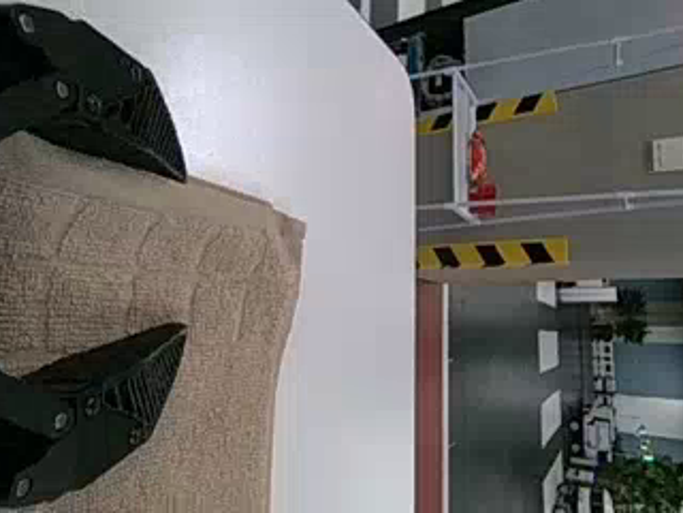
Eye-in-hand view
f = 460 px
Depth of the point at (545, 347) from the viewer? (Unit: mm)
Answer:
~6381 millimeters
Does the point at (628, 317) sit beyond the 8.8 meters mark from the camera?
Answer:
yes
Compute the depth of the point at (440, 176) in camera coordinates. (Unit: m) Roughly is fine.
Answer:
~2.08 meters
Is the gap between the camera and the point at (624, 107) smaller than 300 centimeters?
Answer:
yes
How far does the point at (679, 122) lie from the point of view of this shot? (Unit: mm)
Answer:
~1633 millimeters
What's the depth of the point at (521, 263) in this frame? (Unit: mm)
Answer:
~1891 millimeters
